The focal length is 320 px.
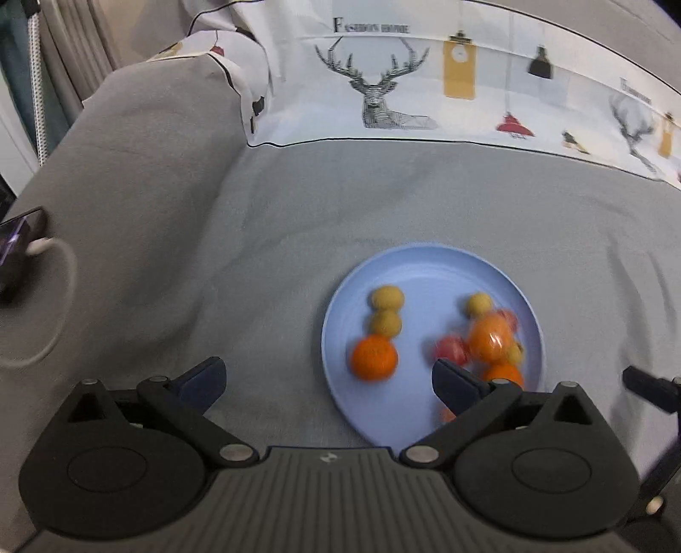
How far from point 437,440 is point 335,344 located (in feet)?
0.64

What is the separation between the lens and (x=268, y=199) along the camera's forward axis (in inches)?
14.73

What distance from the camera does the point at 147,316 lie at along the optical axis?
208 millimetres

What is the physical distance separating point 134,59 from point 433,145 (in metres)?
0.61

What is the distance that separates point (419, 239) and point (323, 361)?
17.1 cm

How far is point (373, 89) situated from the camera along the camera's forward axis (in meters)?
0.46

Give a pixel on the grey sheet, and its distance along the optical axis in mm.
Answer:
(255, 238), 339 mm

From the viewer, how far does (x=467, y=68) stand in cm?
42.0

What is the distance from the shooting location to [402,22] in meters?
0.38

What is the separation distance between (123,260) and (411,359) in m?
0.24

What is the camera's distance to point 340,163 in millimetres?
403

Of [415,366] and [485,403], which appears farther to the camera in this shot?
[415,366]

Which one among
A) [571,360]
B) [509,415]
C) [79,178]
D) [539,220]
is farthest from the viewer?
[539,220]

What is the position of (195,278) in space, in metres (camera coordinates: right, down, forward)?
(-0.132, -0.006, 0.289)

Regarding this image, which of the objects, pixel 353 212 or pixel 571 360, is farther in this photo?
pixel 353 212

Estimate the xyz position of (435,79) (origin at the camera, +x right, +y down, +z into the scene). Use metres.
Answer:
(0.180, -0.355, 0.443)

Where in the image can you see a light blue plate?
(425,272)

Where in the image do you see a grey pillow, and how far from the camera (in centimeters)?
[141,110], 23.4 centimeters

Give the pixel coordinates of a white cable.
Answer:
[41, 245]

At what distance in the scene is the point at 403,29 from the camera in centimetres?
39.0

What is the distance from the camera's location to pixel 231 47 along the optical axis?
1.147 ft
